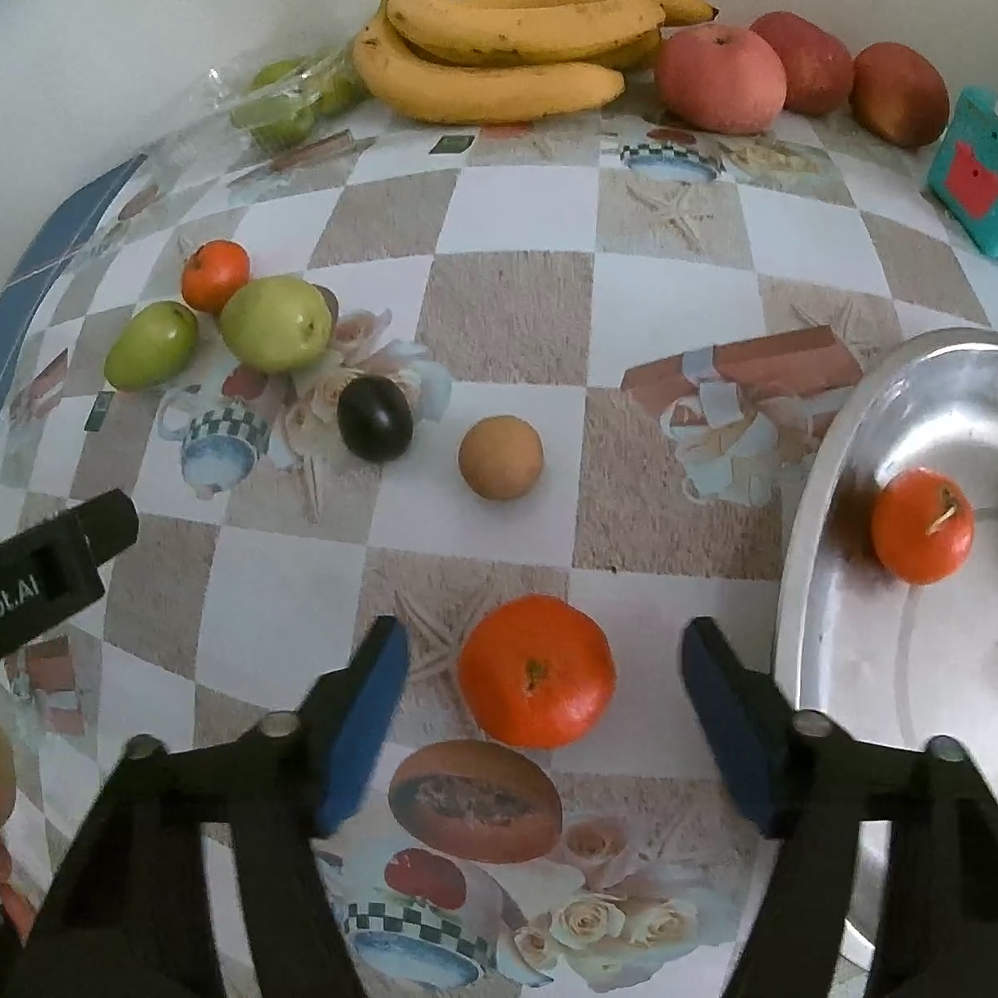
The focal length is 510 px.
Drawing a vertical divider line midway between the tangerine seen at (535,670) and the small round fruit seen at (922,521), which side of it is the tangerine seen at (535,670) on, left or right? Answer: left
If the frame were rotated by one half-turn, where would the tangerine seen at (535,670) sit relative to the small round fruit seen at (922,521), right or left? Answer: right
